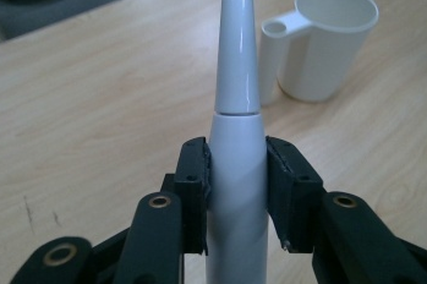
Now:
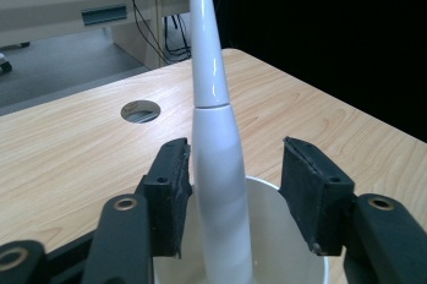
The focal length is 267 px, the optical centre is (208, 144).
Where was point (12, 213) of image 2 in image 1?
[176, 42]
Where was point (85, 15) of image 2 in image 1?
out of view
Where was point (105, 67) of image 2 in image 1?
out of view
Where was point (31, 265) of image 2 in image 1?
on the gripper
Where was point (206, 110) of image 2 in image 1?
moved
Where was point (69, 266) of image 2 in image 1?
on the gripper
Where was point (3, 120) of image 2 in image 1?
out of view
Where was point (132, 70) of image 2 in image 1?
out of view
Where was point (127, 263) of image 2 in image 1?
on the gripper
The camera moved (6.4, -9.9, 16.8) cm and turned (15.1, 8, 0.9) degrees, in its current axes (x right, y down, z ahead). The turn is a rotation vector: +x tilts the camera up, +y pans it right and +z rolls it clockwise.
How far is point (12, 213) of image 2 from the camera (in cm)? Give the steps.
Same point in image 1: (176, 42)
Lens distortion: small
With the camera's turn undone = (176, 42) rotated by (-15.1, -8, -0.9) degrees = (139, 116)
Disparity in x = 139 - 12 = 127 px
Pixels from centre = 139 - 208 = -69 px
Depth = (focal length * move right - pixels from centre * move ahead) / disparity = (267 * 6.4 - (-69) * 16.8) / 127 = (1708.8 - (-1159.2)) / 127 = 2868 / 127 = 22.6 cm
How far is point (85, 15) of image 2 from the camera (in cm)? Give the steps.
Same point in image 1: out of view, so can't triangulate
Estimated depth: about 118.9 cm
